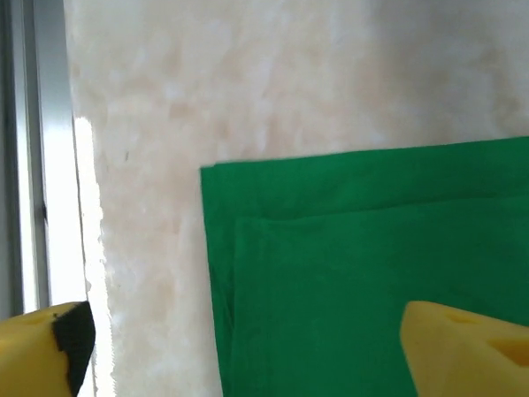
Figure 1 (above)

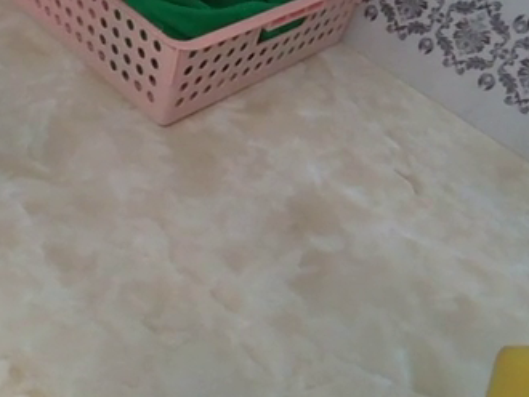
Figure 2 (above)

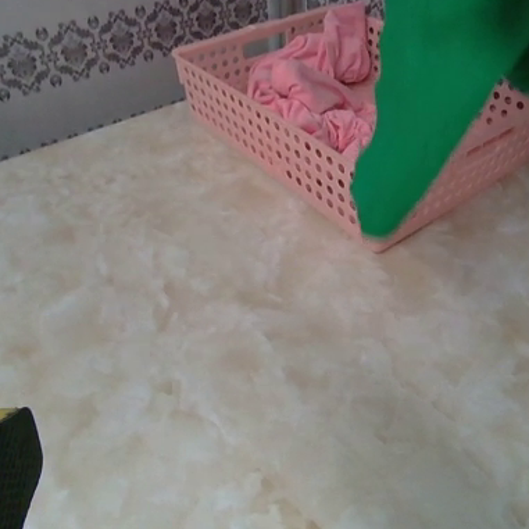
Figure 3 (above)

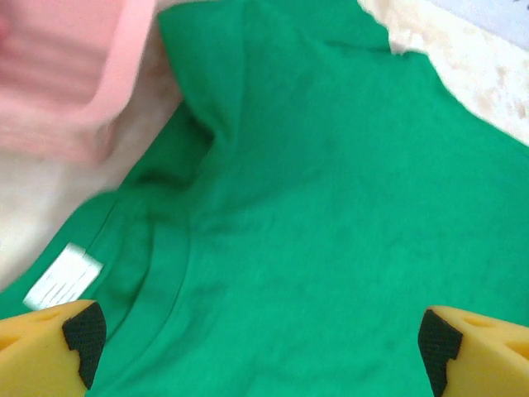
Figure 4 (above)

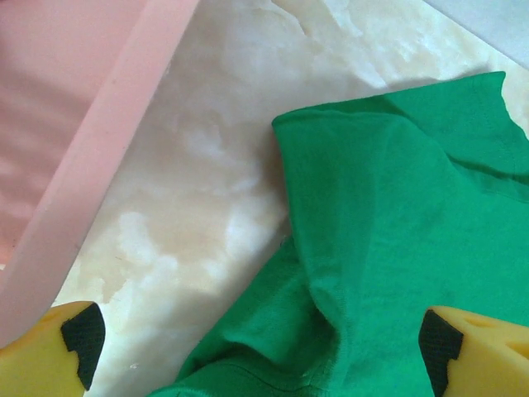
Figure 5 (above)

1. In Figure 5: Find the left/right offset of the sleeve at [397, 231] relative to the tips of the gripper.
Right: 0.076m
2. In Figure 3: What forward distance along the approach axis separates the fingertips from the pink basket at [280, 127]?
0.425m
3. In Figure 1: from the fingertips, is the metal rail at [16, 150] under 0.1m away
No
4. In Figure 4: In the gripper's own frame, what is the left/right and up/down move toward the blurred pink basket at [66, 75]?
Left: 0.115m, then up: 0.056m
